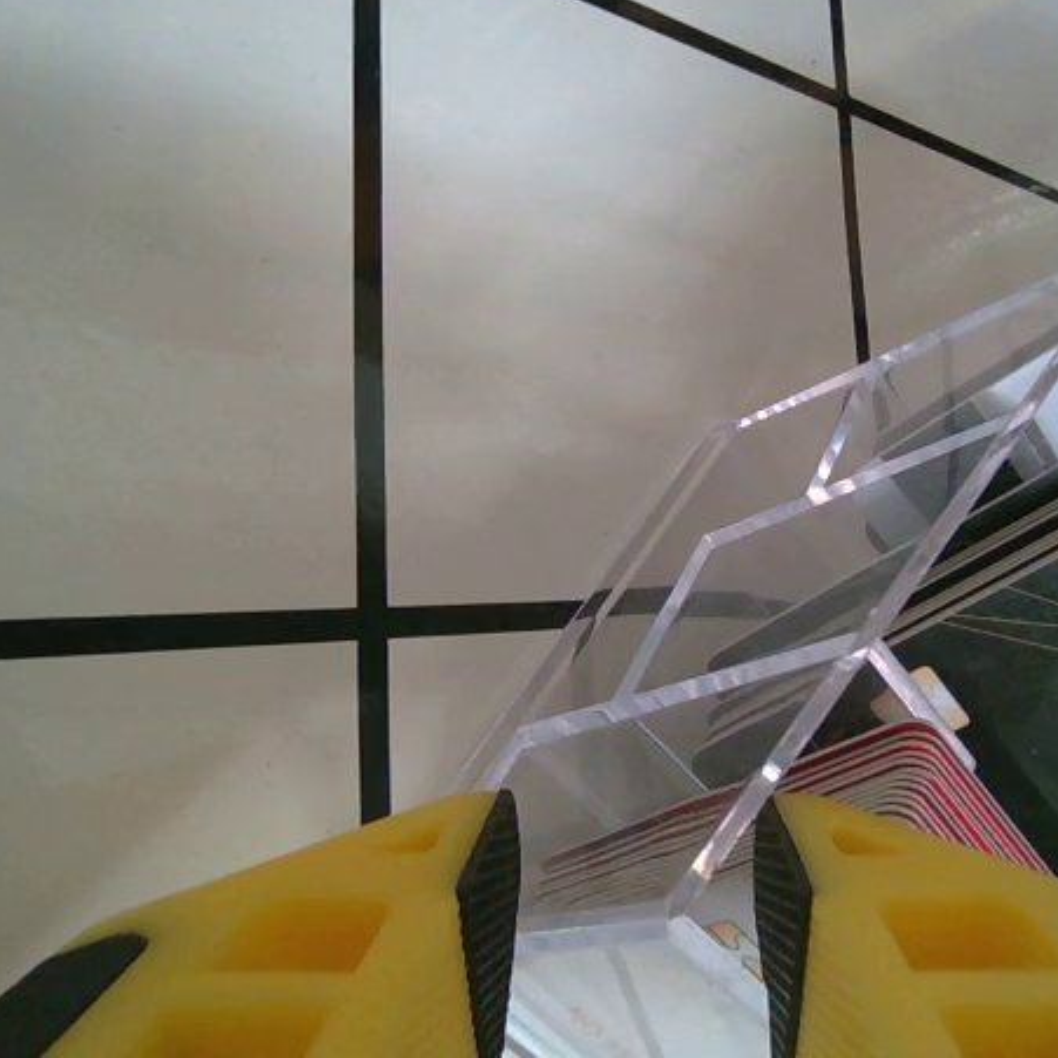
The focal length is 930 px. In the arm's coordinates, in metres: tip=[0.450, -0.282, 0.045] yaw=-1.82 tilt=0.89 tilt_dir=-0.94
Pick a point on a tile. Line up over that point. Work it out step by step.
Tile: pixel (618, 277)
Where the gripper would land: (510, 810)
Error right in the picture ≈ 0.023 m
Error up in the picture ≈ 0.078 m
Picture right, in the arm's axes = (cos(yaw), sin(yaw)) = (cos(-1.82), sin(-1.82)) = (-0.247, -0.969)
Picture up, in the arm's axes = (-sin(yaw), cos(yaw)) = (0.969, -0.247)
Move = error right × picture right + error up × picture up = 0.023 × (-0.247, -0.969) + 0.078 × (0.969, -0.247) = (0.070, -0.042) m
Target = tip + move = (0.450, -0.282) + (0.070, -0.042) = (0.520, -0.324) m
Length of the move = √(0.070² + (-0.042)²) = 0.082 m
Lined up before moving (within 0.02 m)? 0.082 ≥ 0.02, so no
